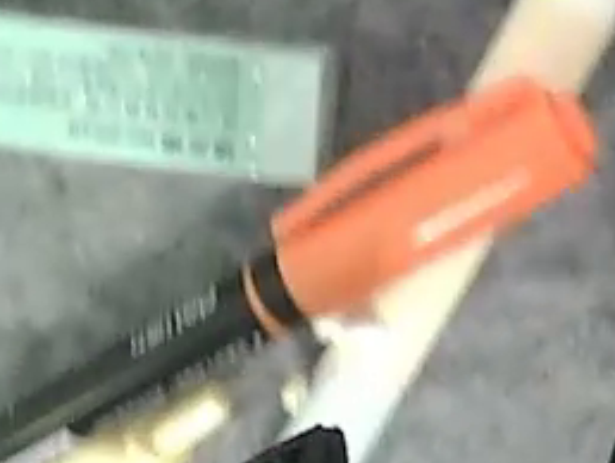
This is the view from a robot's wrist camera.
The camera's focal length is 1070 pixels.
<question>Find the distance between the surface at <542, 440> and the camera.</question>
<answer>About 6.3 in</answer>
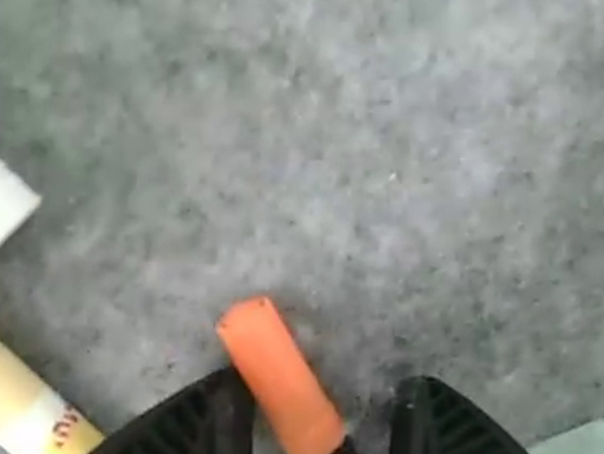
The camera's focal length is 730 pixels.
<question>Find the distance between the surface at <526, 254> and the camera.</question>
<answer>About 4.6 in</answer>
